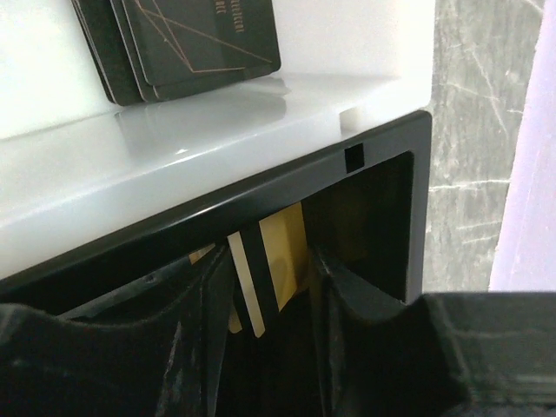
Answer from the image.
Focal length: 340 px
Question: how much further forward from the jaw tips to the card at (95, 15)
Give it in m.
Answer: 0.03 meters.

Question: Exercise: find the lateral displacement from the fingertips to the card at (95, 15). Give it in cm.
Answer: 6 centimeters to the left.

